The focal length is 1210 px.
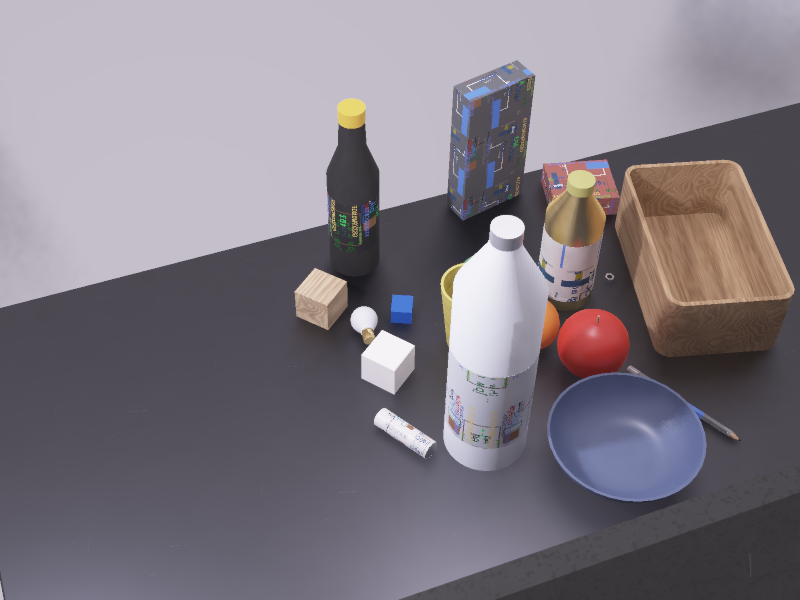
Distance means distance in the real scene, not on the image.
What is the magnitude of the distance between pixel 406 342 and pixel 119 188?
1286mm

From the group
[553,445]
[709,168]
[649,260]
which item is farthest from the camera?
[709,168]

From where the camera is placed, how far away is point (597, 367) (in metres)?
1.30

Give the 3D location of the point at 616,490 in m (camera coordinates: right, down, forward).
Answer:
(0.221, 0.195, 1.242)

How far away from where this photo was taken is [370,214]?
1.38 metres

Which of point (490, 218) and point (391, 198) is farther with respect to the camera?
point (391, 198)

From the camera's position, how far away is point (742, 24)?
285.3cm

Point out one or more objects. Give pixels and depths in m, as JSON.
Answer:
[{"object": "block", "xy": [401, 309], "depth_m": 1.388}, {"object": "bottle", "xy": [572, 242], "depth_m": 1.334}]

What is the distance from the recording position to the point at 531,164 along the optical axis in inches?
98.77

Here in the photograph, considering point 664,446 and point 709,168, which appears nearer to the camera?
point 664,446

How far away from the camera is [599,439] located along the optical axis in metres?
1.29

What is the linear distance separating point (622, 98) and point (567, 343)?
1.47m

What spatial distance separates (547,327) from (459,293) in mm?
254

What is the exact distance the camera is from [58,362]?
4.442 ft

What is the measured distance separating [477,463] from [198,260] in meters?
0.44

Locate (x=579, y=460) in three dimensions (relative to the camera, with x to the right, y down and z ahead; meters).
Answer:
(0.187, 0.168, 1.267)

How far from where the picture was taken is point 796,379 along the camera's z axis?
4.432 ft

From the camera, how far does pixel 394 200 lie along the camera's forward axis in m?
2.43
